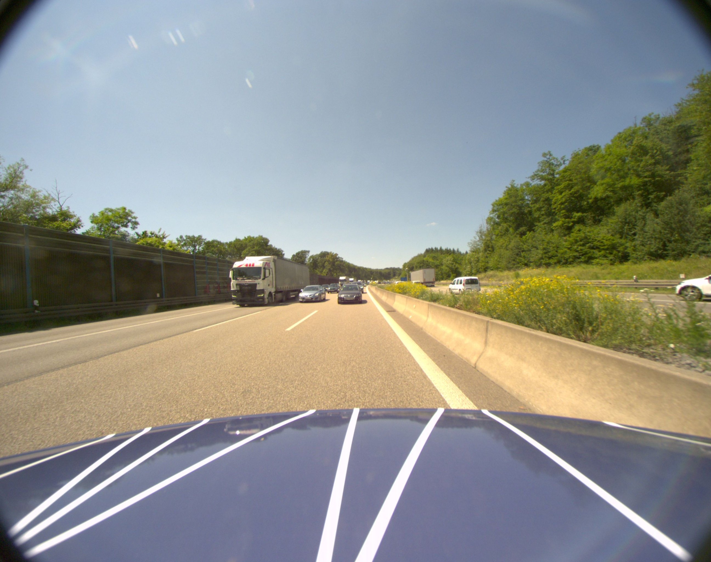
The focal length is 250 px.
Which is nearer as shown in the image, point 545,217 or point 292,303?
point 292,303

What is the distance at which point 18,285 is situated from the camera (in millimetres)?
11431

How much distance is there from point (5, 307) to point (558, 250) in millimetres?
50989

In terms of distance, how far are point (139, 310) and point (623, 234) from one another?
45.9m

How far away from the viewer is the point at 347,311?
14237 mm

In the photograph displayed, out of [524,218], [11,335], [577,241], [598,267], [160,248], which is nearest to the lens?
[11,335]

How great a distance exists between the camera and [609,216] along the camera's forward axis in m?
30.1

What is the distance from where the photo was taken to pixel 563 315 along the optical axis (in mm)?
3084

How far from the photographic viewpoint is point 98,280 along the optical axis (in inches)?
589

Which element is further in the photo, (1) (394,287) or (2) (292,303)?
(2) (292,303)

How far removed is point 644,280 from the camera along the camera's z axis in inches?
855

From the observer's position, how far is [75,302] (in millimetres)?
13680

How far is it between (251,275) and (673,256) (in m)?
37.8

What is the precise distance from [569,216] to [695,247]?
52.8 feet

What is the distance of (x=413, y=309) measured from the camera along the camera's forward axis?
9527 mm

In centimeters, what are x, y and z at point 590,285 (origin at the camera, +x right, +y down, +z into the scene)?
(2182, 19, 2333)

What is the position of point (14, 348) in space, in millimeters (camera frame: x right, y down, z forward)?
(-10599, 2002, 7740)

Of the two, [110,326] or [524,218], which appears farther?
[524,218]

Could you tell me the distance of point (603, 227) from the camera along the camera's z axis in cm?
3052

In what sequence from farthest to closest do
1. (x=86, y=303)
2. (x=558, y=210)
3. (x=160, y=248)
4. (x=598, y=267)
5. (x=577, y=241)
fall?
1. (x=558, y=210)
2. (x=577, y=241)
3. (x=598, y=267)
4. (x=160, y=248)
5. (x=86, y=303)

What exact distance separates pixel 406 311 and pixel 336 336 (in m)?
4.14

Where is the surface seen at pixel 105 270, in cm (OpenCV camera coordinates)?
(-1553, -79, 1542)

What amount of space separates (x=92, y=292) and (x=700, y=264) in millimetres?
42537
